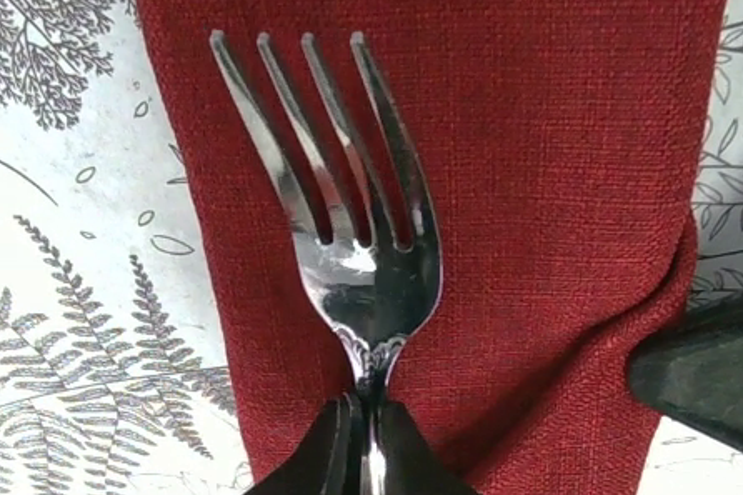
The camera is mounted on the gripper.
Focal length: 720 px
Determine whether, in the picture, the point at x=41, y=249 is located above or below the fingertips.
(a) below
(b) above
(b) above
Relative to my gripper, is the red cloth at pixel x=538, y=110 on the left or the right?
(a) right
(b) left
(a) right
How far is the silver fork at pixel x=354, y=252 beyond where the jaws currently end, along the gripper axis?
1.0 cm
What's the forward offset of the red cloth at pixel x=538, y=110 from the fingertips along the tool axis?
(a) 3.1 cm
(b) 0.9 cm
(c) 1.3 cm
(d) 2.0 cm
(a) 3.1 cm
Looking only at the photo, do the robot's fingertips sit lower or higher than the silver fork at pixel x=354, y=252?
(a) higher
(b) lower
(b) lower
